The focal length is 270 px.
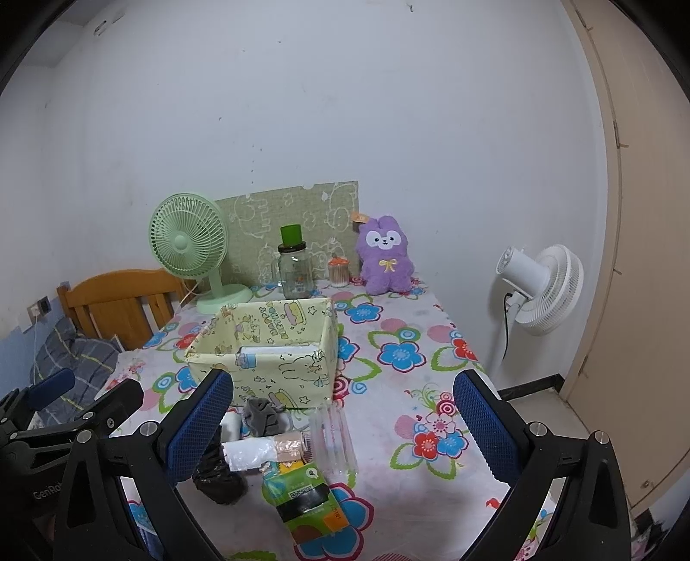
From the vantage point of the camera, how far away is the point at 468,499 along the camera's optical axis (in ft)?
0.615

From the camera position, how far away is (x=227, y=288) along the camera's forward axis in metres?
0.741

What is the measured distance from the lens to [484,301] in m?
0.844

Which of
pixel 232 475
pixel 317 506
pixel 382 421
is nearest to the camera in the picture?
pixel 317 506

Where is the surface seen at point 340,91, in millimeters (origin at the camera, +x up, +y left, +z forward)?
(574, 7, 585)

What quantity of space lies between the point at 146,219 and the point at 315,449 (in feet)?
2.940

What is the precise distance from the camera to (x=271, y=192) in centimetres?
70.4

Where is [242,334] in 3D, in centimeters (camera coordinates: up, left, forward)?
(-7.1, 18.3, 45.7)

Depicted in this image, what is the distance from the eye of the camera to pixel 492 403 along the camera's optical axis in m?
0.078

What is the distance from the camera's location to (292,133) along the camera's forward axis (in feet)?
2.083

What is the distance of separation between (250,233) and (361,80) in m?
0.567

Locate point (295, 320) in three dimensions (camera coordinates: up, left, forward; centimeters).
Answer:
(-4.2, 8.0, 44.1)

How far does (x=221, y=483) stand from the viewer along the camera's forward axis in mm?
198

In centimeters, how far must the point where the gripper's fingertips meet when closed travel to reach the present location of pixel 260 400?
20.2

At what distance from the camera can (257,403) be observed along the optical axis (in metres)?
0.279

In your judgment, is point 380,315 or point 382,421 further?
point 380,315

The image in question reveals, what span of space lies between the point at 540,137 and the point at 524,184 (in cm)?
20.9

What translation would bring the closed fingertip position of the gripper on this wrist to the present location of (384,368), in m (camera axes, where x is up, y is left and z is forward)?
(-0.077, -0.063, 0.275)

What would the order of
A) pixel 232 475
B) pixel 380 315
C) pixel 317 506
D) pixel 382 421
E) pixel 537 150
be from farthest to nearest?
pixel 537 150
pixel 380 315
pixel 382 421
pixel 232 475
pixel 317 506

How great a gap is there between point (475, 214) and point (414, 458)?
725 mm

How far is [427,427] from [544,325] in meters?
0.539

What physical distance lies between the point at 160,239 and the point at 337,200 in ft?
1.597

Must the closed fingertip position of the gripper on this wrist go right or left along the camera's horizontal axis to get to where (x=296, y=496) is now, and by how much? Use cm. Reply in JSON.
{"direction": "left", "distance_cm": 4.3}

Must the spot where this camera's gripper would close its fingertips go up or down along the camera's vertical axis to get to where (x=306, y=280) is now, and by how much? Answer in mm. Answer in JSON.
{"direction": "up", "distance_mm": 76}

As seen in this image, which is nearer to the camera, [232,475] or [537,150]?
[232,475]

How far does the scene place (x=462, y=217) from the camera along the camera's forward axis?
0.733 m
